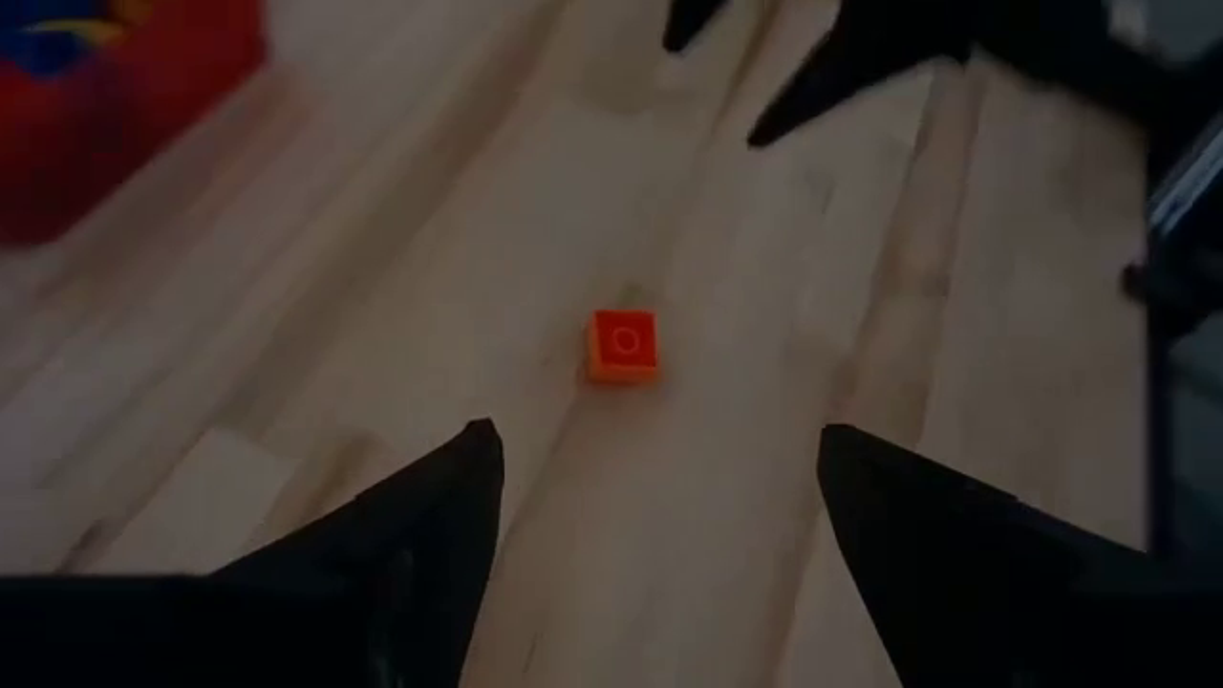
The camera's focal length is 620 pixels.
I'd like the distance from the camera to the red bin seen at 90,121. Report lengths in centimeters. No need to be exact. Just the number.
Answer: 26
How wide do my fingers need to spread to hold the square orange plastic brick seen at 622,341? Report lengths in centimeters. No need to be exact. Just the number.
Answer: 3
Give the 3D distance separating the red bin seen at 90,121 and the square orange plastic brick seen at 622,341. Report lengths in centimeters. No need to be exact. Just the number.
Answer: 25
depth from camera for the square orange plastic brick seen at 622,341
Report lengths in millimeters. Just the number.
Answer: 311
